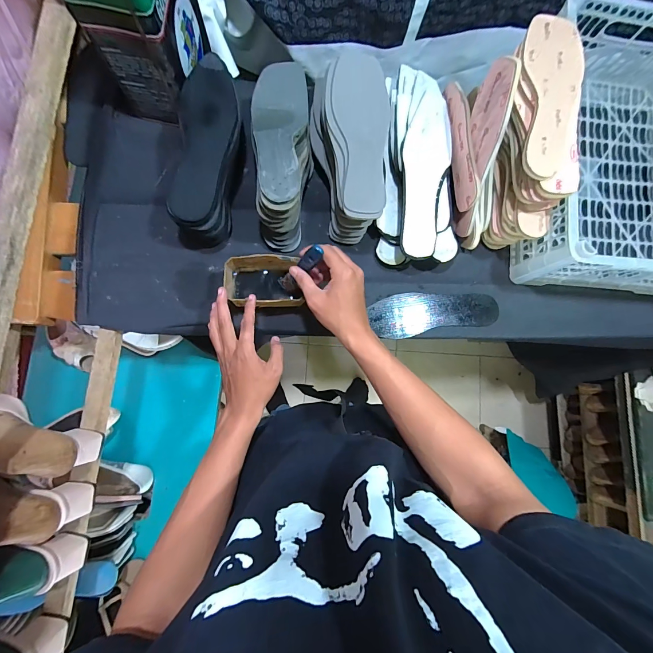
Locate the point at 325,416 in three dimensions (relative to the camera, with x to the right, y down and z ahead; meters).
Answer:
(-0.001, 0.143, 0.506)

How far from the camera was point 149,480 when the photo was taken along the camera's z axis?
0.728 m

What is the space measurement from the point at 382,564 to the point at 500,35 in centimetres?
103.5

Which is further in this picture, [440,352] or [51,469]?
[440,352]

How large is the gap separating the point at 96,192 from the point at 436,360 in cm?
129.8

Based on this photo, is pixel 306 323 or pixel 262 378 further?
pixel 306 323

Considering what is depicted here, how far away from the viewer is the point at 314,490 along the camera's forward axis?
1.071 ft

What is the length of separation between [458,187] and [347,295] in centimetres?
30.1

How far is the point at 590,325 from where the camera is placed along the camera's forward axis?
1.981 ft

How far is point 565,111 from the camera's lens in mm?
443

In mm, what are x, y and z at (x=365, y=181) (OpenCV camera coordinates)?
(57, -213, 471)

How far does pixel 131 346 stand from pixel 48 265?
23.8 centimetres

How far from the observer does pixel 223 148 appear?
1.543 feet

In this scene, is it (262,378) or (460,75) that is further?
(460,75)

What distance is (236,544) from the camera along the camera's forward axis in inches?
10.17

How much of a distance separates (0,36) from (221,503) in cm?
100.8

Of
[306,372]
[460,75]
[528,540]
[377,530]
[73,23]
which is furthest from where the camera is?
[306,372]

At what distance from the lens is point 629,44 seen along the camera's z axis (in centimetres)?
56.0

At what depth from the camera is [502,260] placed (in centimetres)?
59.8

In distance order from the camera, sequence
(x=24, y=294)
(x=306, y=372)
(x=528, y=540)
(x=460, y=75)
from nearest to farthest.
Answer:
(x=528, y=540), (x=24, y=294), (x=460, y=75), (x=306, y=372)

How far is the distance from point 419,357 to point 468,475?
1.099 meters

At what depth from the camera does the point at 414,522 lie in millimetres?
282

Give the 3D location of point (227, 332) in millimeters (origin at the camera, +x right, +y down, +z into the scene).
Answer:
(-143, 9, 460)
